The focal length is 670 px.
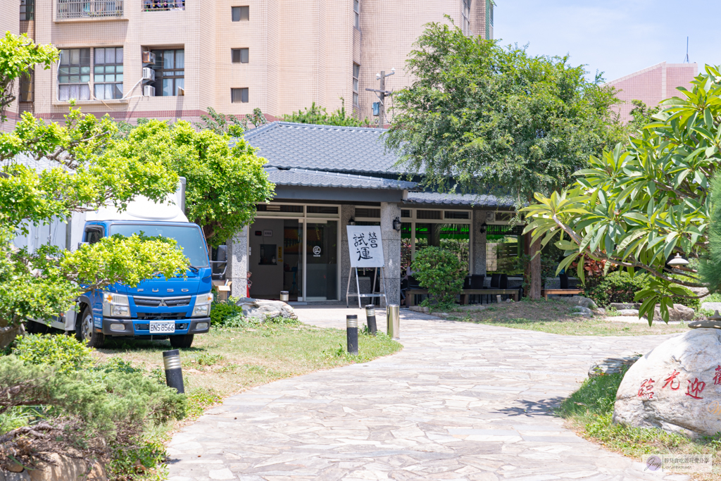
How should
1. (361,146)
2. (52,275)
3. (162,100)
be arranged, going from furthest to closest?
1. (162,100)
2. (361,146)
3. (52,275)

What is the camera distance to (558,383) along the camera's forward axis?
8891 mm

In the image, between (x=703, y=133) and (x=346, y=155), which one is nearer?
(x=703, y=133)

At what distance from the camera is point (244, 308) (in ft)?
49.0

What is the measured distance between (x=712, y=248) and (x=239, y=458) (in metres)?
4.15

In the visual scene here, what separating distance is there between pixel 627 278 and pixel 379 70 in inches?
929

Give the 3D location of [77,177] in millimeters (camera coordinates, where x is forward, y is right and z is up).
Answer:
(5902, -2492, 557)

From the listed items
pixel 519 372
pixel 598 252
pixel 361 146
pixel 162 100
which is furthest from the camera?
pixel 162 100

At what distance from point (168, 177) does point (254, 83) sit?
1093 inches

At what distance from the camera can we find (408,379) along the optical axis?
29.5 ft

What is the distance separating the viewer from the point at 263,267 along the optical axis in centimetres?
2095

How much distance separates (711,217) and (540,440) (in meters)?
2.42

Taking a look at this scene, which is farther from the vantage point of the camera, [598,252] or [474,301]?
[474,301]

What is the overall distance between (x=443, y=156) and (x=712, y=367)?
38.4 ft

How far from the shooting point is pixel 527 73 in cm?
1700

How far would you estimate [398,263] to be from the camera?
19.3 meters

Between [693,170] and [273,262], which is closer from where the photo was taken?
[693,170]

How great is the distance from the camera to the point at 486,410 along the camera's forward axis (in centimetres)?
729

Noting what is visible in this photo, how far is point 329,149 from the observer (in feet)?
72.0

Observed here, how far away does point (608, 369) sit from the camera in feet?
26.5

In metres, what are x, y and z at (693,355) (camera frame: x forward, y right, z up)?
(5.68, 2.82, -0.98)

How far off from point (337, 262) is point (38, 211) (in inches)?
621

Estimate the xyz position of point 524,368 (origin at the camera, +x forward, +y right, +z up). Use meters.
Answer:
(10.06, 2.46, -1.92)
